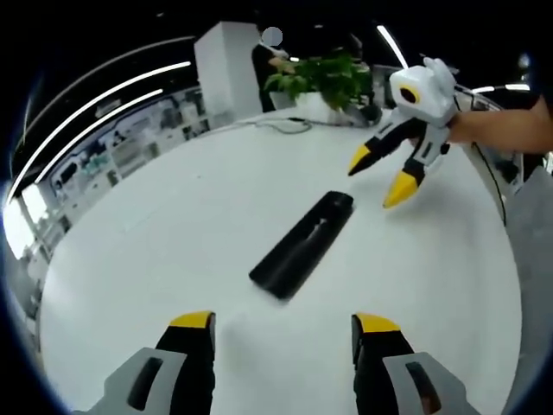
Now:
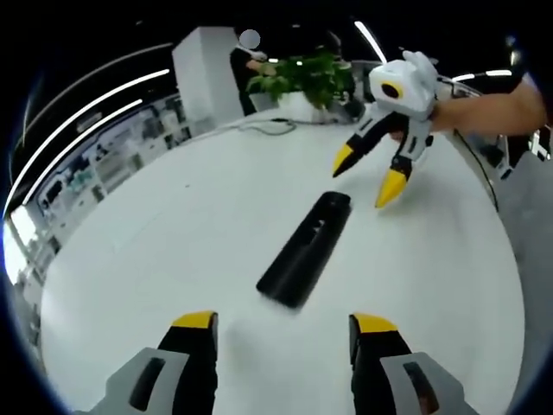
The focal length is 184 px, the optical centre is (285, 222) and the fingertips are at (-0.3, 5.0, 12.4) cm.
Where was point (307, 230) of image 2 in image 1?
[306, 226]
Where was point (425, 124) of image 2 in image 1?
[443, 131]
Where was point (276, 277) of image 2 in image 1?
[271, 269]
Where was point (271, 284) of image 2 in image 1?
[265, 276]
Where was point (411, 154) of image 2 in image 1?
[425, 159]
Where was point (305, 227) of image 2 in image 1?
[304, 224]
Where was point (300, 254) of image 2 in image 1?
[296, 248]
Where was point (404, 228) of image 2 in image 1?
[411, 233]
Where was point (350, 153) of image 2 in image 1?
[367, 154]
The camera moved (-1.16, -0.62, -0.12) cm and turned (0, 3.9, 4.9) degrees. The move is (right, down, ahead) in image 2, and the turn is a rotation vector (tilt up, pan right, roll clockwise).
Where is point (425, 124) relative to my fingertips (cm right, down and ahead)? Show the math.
In image 1: (443, 131)
Lens distortion: too large to triangulate
Depth ≈ 15.4 cm
Right of the camera ≈ 17.4 cm
Down from the camera ≈ -12.2 cm
From the fingertips = (right, down, depth) - fingertips = (17.4, -12.2, 15.4) - (-0.3, 5.0, 12.4) = (17.7, -17.2, 3.0) cm
Would closing now pinch that exact spot? no
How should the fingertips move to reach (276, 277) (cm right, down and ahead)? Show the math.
In image 1: (271, 269)
Lens distortion: small
Without the rotation = (271, 269) rotated by (0, -3.9, -4.9) degrees = (262, 271)
Disparity in x = 262 - 276 = -14 px
Pixels from centre = 262 - 285 = -23 px
Depth = (focal length × move right - pixels from centre × move ahead) / disparity = (184 × (-1.16) - (-23) × (-0.12)) / (-14) = (-213.44 - 2.76) / (-14) = -216.2 / (-14) = 15.4 cm
Right of the camera ≈ -0.8 cm
Down from the camera ≈ 4.8 cm
From the fingertips = (right, down, depth) - fingertips = (-0.8, 4.8, 15.4) - (-0.3, 5.0, 12.4) = (-0.5, -0.2, 3.0) cm
Would closing now pinch that exact spot? no
